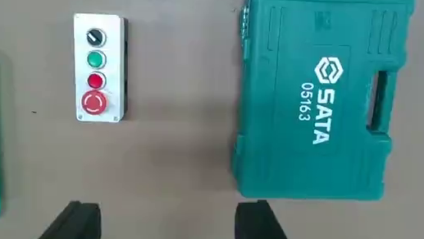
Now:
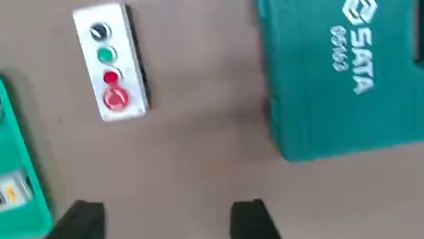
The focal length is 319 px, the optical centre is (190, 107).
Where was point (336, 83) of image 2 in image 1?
[298, 131]
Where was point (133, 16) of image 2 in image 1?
[129, 31]
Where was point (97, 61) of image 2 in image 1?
[85, 62]
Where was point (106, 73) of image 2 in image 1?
[91, 75]
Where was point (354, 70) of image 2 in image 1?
[315, 123]
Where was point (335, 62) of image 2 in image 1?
[300, 114]
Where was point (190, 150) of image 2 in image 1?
[153, 167]
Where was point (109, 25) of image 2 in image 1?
[106, 32]
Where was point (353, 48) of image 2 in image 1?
[318, 104]
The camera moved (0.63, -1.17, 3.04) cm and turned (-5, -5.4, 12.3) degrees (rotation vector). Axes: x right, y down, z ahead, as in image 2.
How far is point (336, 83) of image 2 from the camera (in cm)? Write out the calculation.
In image 1: (298, 131)
Lens distortion: small
With the camera's turn undone = (298, 131) rotated by (5, 5.4, -12.3) degrees = (332, 76)
Parallax in y = 76 - 83 = -7 px, too small to triangulate
Estimated depth: about 47.0 cm
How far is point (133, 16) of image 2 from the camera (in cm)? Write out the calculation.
In image 1: (129, 31)
Lens distortion: small
With the camera's turn undone = (129, 31) rotated by (5, 5.4, -12.3) degrees = (141, 14)
Parallax in x = 141 - 133 = 8 px, too small to triangulate
Estimated depth: about 51.6 cm
